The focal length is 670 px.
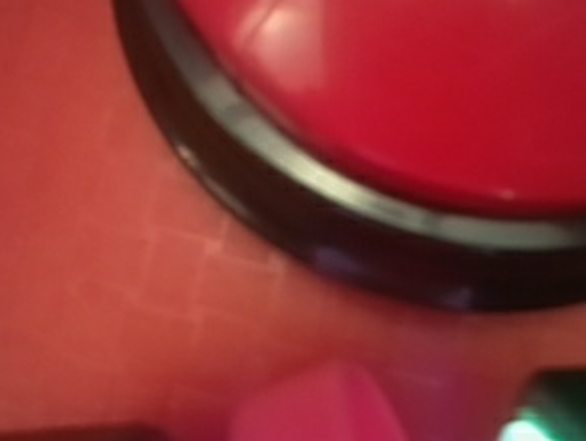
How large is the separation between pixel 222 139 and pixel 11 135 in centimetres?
3.9

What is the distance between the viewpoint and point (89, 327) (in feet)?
0.28

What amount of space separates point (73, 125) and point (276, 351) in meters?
0.04

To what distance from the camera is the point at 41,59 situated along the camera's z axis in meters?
0.09

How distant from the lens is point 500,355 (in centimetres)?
8.0

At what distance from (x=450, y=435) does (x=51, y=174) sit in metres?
0.06

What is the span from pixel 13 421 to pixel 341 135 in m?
0.06

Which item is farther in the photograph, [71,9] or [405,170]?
[71,9]

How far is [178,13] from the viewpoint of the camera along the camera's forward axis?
6.0 centimetres

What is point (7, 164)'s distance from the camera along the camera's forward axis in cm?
8.8

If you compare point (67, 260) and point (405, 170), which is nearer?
point (405, 170)

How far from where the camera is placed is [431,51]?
0.05 m

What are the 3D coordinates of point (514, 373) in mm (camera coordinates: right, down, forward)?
(27, 19, 80)

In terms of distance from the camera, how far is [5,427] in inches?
3.32

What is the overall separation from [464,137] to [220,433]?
0.05 metres

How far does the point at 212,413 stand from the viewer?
82 millimetres

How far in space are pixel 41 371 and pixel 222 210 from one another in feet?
0.10

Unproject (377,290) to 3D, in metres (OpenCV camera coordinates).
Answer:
(0.010, 0.008, 0.078)

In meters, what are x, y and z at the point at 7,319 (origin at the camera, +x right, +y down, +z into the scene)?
(-0.036, 0.012, 0.086)

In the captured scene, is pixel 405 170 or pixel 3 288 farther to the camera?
pixel 3 288

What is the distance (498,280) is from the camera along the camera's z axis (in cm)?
6.6
